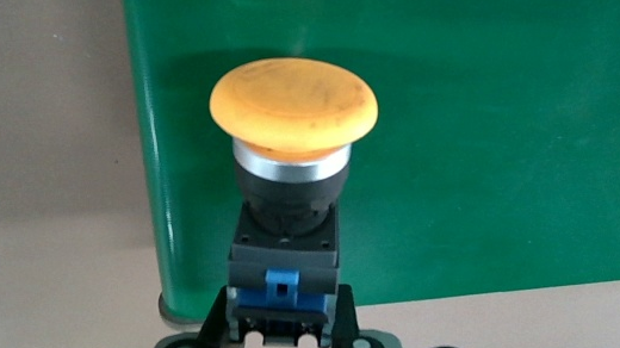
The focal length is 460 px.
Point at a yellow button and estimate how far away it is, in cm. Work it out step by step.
Position in the image: (296, 109)
Edges: (210, 109), (377, 109)
Apparent size = 377 - 210 = 167 px
Physical size: about 4.2 cm
Distance = focal length * physical size / apparent size = 460 * 4.2 / 167 = 11.6 cm
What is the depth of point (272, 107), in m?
0.11
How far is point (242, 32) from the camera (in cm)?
13.5
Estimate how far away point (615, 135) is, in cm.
17.8
